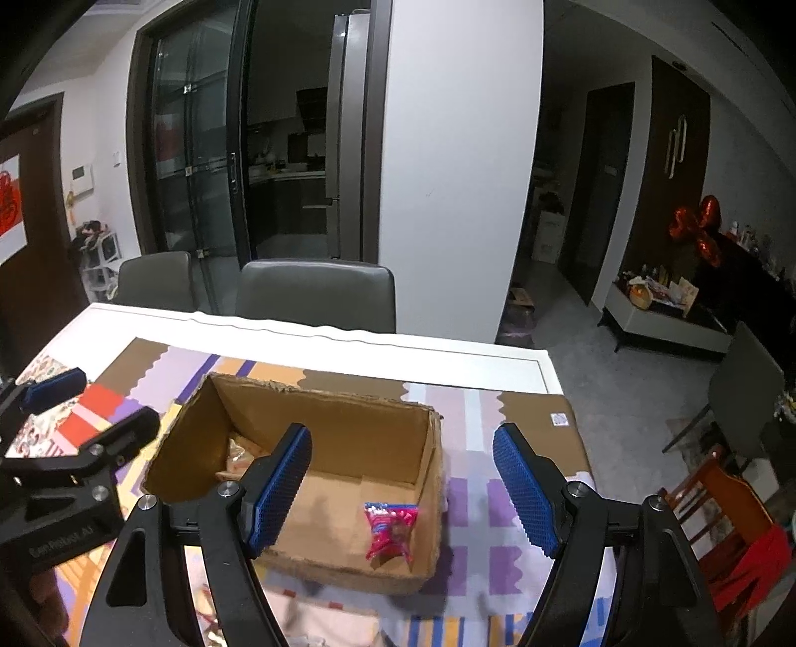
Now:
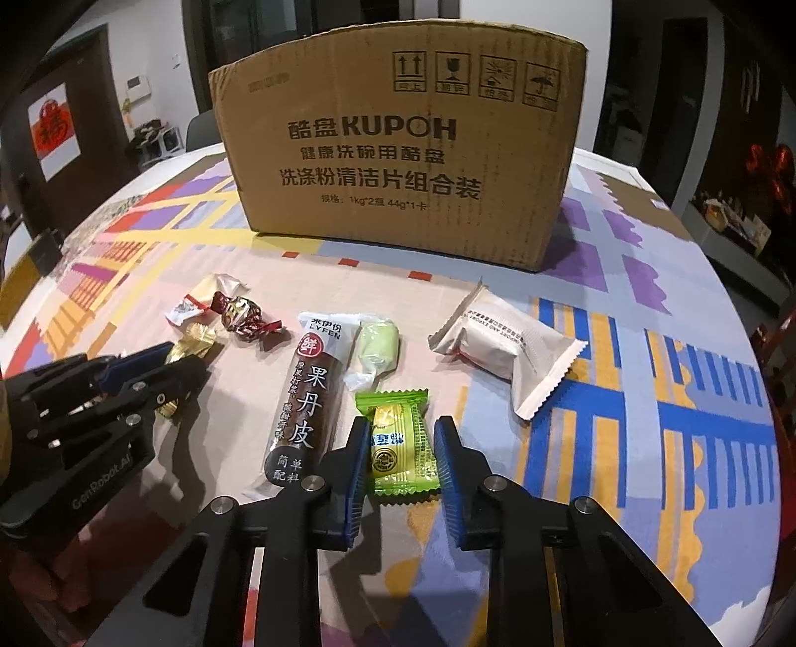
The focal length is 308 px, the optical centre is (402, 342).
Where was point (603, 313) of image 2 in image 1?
[457, 614]
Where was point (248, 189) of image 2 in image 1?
hidden
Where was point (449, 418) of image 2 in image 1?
out of view
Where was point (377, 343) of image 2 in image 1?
out of view
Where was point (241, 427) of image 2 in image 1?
out of view
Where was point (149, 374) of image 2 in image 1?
moved
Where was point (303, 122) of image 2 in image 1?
hidden
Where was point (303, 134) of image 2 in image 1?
hidden
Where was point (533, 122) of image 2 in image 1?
[391, 587]
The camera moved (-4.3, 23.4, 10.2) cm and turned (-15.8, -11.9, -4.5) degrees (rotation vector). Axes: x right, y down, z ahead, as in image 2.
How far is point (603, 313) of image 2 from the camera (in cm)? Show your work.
Match in image 1: (457, 614)
Lens distortion: too large to triangulate
Estimated depth ≈ 16.7 cm
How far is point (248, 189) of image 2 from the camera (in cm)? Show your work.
Match in image 1: hidden, so can't triangulate
Estimated depth ≈ 19.4 cm
